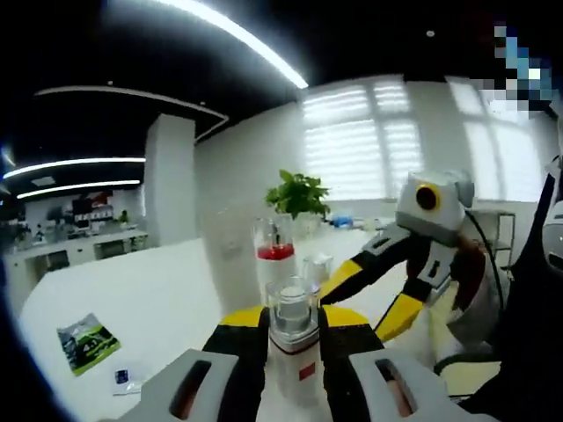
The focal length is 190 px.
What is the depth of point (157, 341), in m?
0.18
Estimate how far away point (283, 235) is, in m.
0.22
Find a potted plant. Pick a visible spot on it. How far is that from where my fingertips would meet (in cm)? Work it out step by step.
Where the fingertips would meet: pixel (286, 294), depth ≈ 12.4 cm
Potted plant: pixel (297, 197), depth ≈ 95.6 cm
Forward = object depth - fingertip depth = 95.6 - 12.4 = 83.2 cm
Right of the fingertips ≈ 4.1 cm
Down from the fingertips ≈ -18.0 cm
Straight-line distance = sqrt(forward^2 + right^2 + down^2) = sqrt(83.2^2 + 4.1^2 + (-18.0)^2) = 85.2 cm
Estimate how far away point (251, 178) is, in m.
3.01
